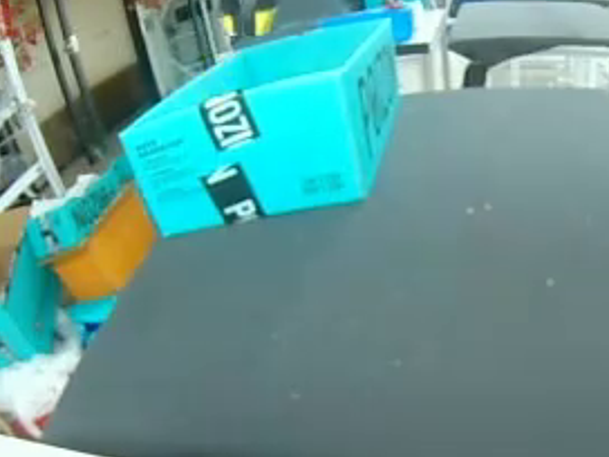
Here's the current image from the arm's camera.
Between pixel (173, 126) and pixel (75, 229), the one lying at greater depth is pixel (75, 229).
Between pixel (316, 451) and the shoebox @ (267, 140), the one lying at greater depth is the shoebox @ (267, 140).
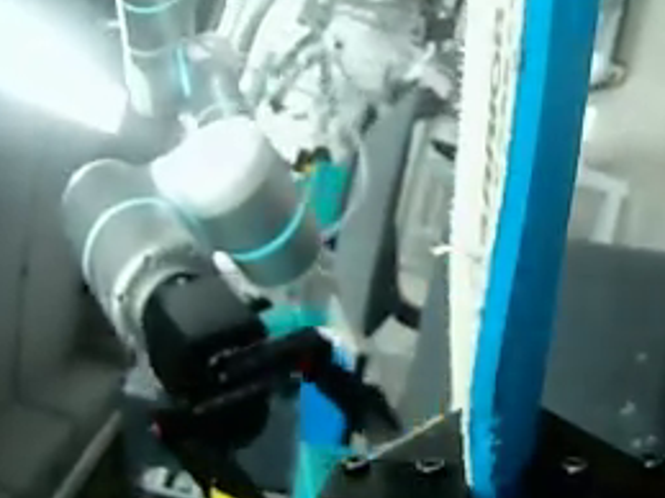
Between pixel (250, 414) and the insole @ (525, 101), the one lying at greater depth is pixel (250, 414).
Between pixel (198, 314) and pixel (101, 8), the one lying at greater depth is pixel (101, 8).
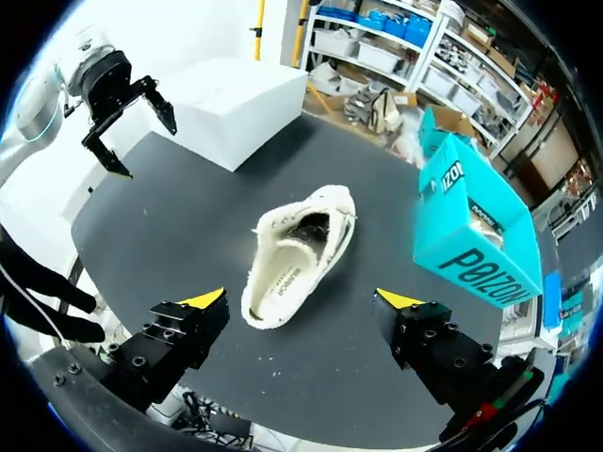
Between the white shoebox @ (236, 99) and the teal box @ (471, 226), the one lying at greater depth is the white shoebox.
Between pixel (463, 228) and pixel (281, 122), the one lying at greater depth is pixel (281, 122).
